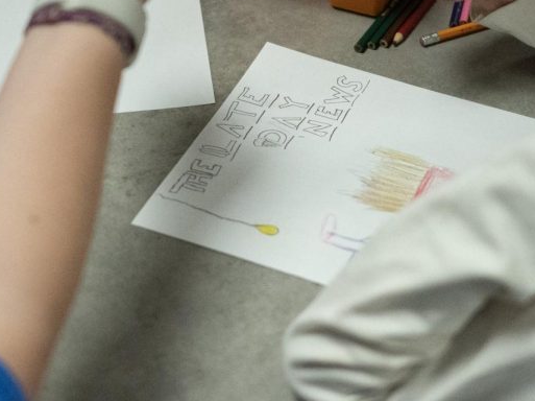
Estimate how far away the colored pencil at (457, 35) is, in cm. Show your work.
Opposite edges: (420, 43), (482, 25)
True span across the view ≈ 6.3 cm
Apparent span = √((482 - 420)² + (43 - 25)²) = 65 px
Focal length ≈ 930 px
Distance = focal length × true span / apparent span = 930 × 6.3 / 65 = 90.1 cm
